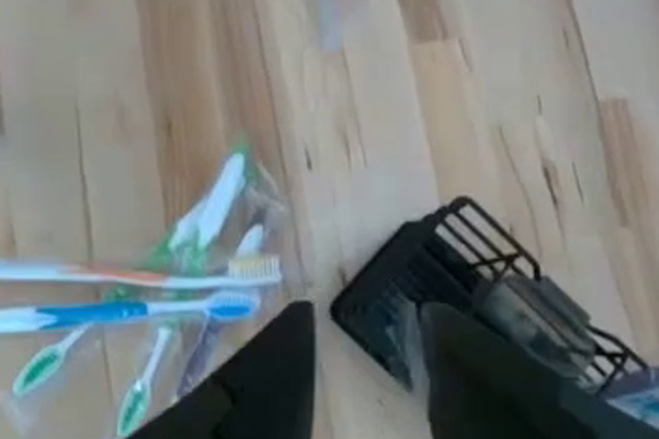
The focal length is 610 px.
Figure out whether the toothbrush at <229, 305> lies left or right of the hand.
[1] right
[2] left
2

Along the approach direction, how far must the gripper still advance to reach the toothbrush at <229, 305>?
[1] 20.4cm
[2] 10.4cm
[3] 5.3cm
1

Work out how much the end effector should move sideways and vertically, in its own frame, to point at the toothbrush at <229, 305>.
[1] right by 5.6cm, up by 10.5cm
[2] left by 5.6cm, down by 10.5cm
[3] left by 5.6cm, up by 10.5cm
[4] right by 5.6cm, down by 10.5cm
2

